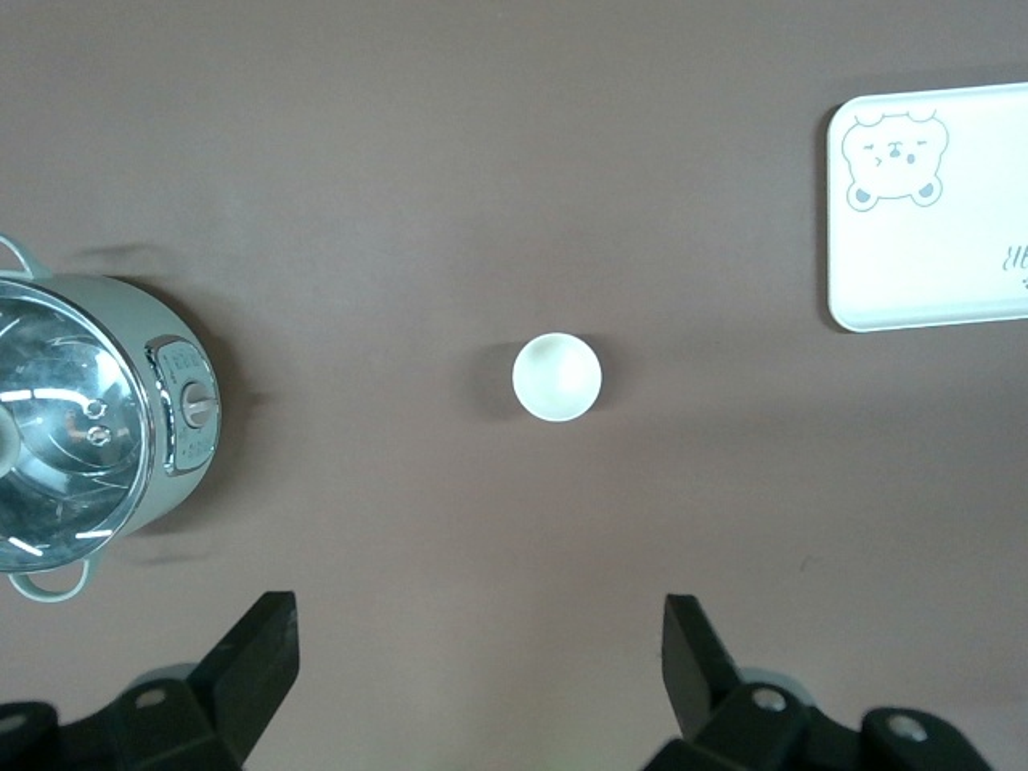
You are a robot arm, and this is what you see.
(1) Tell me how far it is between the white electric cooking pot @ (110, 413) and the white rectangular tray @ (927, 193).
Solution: 79.4 cm
